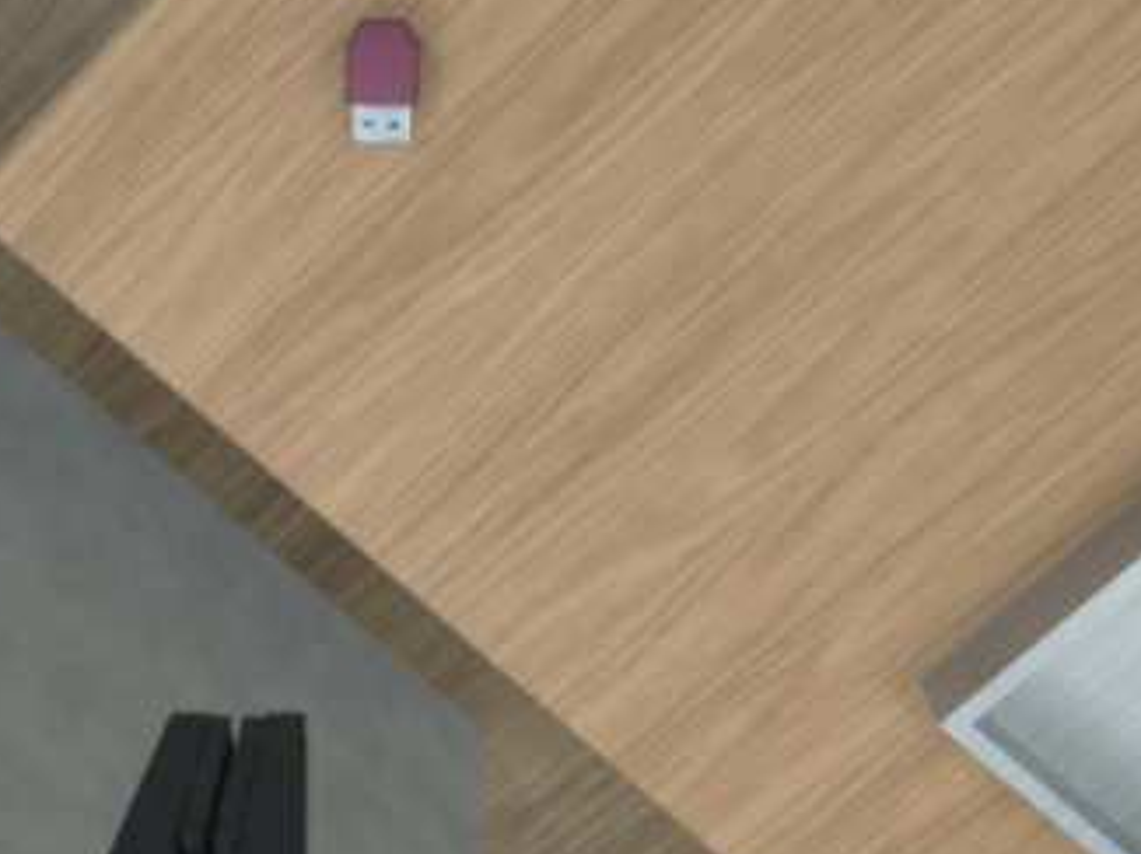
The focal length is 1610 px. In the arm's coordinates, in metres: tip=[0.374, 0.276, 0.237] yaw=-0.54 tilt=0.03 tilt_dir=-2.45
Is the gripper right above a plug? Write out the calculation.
Plug: at (383, 78)
Where the gripper would land: (387, 109)
Gap right in the image ≈ -0.002 m
Gap up in the image ≈ 0.008 m
Image right, in the arm's axes = (cos(yaw), sin(yaw)) = (cos(-0.54), sin(-0.54)) = (0.858, -0.514)
Image up, in the arm's axes = (-sin(yaw), cos(yaw)) = (0.514, 0.858)
Move = gap right × image right + gap up × image up = -0.002 × (0.858, -0.514) + 0.008 × (0.514, 0.858) = (0.002, 0.008) m
New position = tip + move = (0.374, 0.276) + (0.002, 0.008) = (0.376, 0.284) m
Length of the move = √(0.002² + 0.008²) = 0.008 m
Lined up (within 0.02 m)? 0.008 < 0.02, so yes
